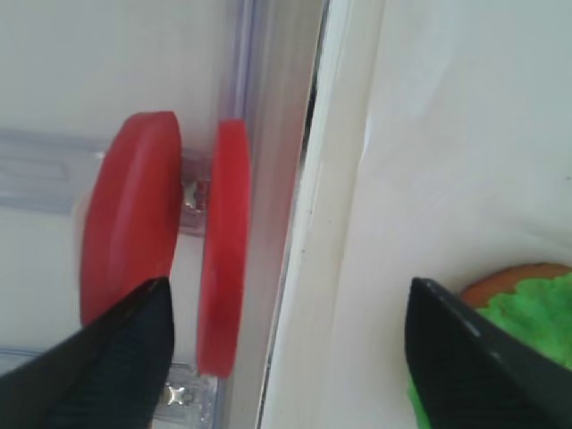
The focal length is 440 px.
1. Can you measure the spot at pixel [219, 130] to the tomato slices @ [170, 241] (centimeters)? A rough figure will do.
Approximately 6 centimeters
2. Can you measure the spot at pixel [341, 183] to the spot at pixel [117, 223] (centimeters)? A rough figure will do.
Approximately 11 centimeters
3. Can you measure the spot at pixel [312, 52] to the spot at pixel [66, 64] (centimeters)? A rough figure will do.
Approximately 9 centimeters
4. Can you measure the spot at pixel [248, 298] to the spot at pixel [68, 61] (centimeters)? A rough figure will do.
Approximately 13 centimeters
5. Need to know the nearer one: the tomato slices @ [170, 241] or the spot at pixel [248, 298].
The tomato slices @ [170, 241]
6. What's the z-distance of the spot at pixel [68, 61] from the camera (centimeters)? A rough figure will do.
Approximately 17 centimeters
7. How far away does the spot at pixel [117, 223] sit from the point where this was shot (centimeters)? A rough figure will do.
Approximately 11 centimeters
